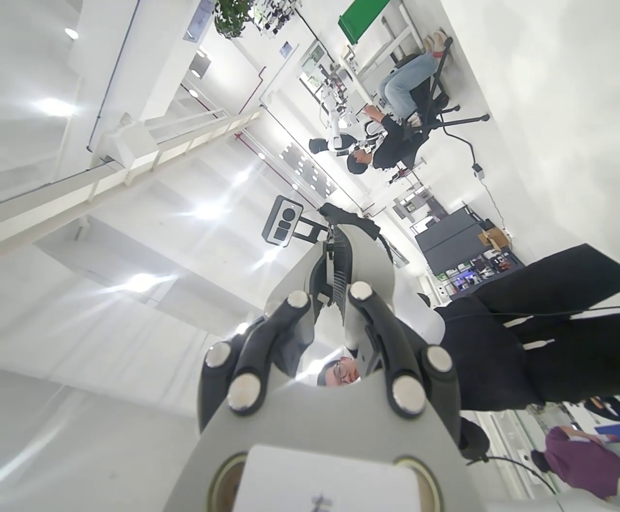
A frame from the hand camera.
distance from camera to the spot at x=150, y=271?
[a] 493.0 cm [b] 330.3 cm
[a]
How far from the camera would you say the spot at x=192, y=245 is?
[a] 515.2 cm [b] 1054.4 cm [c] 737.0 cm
[a]
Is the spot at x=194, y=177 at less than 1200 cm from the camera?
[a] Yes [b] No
[a]
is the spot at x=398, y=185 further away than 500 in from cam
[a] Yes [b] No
[b]
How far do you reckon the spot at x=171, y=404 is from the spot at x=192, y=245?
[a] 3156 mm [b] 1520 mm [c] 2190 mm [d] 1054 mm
[a]
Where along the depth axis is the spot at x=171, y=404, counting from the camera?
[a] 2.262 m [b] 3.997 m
[b]
